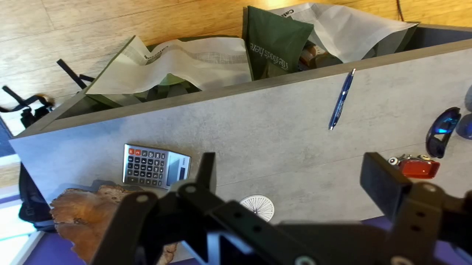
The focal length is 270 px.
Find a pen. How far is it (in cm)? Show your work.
Position in the image: (342, 99)
Endpoints: (330, 130), (353, 68)
Size in pixels = sqrt((353 - 330)**2 + (130 - 68)**2) = 66 px
Actual size ~ 14.4 cm
Distance from the camera = focal length * actual size / size in pixels = 270 * 14.4 / 66 = 58.9 cm
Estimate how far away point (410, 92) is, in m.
0.62
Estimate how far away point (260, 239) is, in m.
0.08
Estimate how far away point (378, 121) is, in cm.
64.2
